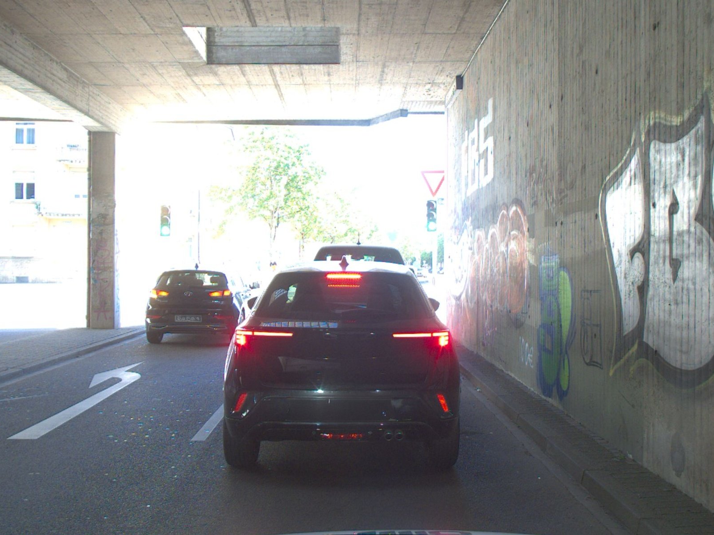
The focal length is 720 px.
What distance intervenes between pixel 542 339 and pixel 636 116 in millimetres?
3250

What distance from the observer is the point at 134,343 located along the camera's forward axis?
13628 millimetres

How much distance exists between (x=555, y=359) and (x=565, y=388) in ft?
1.44

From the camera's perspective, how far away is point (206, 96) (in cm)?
1492

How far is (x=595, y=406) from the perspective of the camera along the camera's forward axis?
6389 mm

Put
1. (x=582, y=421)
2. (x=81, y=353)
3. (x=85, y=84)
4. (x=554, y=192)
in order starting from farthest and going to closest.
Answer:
1. (x=85, y=84)
2. (x=81, y=353)
3. (x=554, y=192)
4. (x=582, y=421)

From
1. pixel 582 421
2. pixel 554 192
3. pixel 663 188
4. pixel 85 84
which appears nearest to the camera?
pixel 663 188

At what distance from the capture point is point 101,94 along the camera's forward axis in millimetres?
14482

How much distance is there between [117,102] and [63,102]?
273cm

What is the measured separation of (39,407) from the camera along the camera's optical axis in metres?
7.63

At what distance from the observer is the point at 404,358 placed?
5036 millimetres

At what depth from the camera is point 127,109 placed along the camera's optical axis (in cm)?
1604

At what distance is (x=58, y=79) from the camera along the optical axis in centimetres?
1236

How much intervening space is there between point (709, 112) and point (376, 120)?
13.3m

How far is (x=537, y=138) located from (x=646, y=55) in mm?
3019

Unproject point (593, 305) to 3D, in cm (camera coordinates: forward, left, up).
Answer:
(640, -212, -32)

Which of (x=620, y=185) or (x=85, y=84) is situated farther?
(x=85, y=84)

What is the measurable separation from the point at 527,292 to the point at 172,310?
6888 millimetres

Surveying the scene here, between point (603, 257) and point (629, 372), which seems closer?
point (629, 372)

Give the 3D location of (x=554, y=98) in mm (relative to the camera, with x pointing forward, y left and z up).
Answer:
(7659, -2123, 1728)

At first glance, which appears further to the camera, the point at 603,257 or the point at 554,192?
the point at 554,192

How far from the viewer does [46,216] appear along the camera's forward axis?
46.5 meters

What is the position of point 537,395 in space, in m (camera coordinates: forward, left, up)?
(7.96, -2.00, -1.36)
